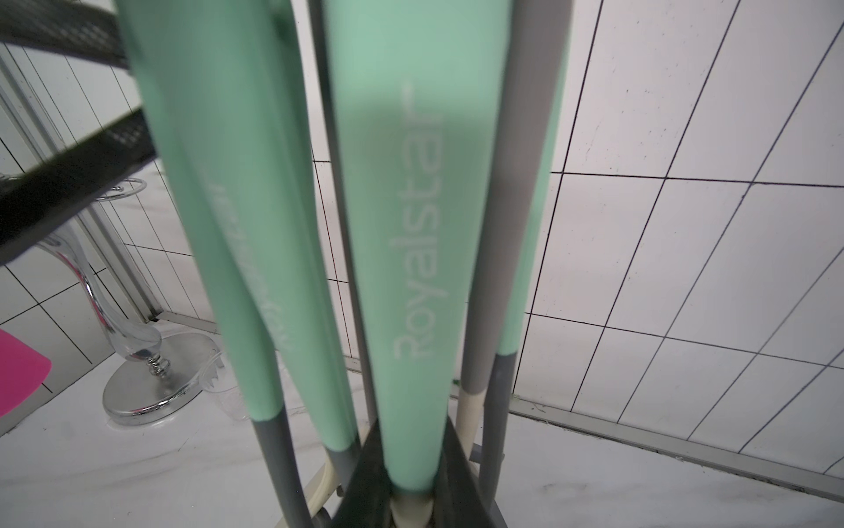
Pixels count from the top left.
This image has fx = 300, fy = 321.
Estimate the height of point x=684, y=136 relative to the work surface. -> 0.323 m.
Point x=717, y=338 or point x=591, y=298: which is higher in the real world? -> Point x=591, y=298.
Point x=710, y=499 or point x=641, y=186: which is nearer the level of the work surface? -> Point x=710, y=499.
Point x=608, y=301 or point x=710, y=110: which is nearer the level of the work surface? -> Point x=608, y=301.
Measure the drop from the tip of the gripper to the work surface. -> 0.286 m.
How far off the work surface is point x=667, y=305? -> 0.171 m.
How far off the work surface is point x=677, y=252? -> 0.228 m.
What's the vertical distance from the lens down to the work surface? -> 0.380 m.
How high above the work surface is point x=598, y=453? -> 0.000 m.
